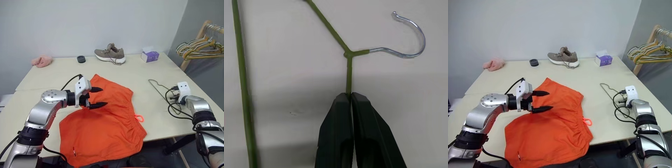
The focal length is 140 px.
Could you check if pixel (x=310, y=15) is closer to the camera than 60 millimeters? -> no
distance camera pixel (x=252, y=43) -> 100 millimeters
So how far is pixel (x=367, y=77) from pixel (x=297, y=56)? -> 56 millimeters
Report the depth value at pixel (x=329, y=42). -> 110 millimeters
